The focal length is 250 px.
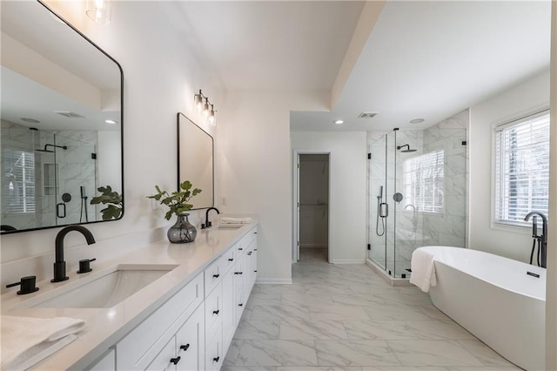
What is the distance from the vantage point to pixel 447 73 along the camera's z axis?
2.33m

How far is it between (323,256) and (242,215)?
240 cm

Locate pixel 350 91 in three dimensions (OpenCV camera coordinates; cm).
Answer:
(81, -105, 279)

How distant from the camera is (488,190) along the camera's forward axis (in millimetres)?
3143

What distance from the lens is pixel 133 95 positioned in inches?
62.6

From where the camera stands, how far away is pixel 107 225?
54.1 inches

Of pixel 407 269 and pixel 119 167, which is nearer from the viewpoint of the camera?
pixel 119 167

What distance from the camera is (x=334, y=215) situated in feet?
15.0

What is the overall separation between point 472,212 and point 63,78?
4.38 metres

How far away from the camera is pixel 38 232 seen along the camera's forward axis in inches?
39.1

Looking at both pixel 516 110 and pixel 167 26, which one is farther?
pixel 516 110

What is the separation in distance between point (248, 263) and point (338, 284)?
153cm

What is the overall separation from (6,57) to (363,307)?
3.26 m

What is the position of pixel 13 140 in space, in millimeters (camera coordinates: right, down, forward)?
(-945, -160, 884)

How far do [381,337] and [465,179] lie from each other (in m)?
2.59

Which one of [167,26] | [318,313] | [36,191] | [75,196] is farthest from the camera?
[318,313]

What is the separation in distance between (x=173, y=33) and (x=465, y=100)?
3.33 m

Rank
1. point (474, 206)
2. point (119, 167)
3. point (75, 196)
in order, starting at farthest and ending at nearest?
point (474, 206)
point (119, 167)
point (75, 196)

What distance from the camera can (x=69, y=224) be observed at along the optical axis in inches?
43.8

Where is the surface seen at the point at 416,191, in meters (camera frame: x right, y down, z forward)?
(2.15, 0.09, 3.85)

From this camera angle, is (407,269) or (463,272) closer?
(463,272)

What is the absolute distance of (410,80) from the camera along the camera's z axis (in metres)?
2.48

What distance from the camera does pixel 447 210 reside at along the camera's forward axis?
365 centimetres
